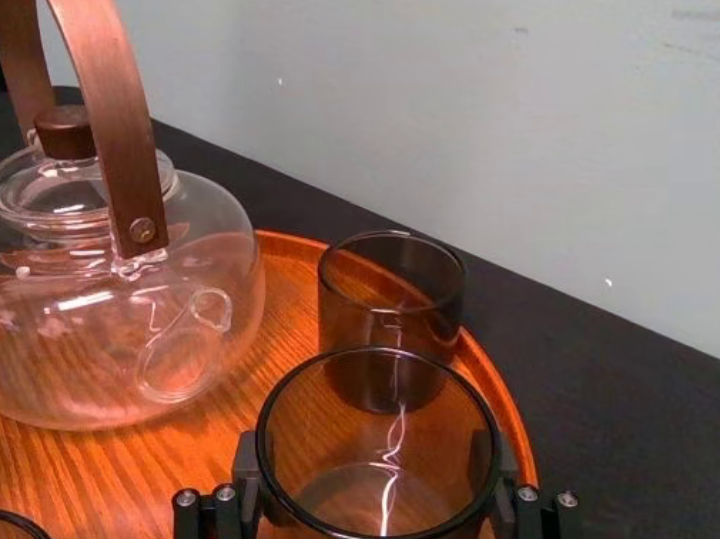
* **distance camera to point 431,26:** 35.9 centimetres
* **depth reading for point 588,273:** 35.0 centimetres
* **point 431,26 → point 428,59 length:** 2.0 centimetres
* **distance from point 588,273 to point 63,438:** 30.1 centimetres
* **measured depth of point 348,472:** 19.5 centimetres
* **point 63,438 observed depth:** 23.8 centimetres
